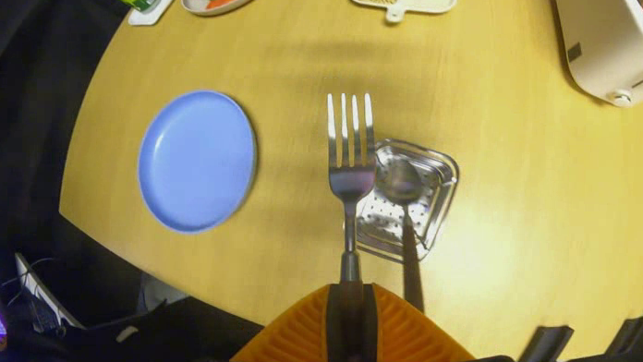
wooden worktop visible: yes
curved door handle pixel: no curved door handle in this image
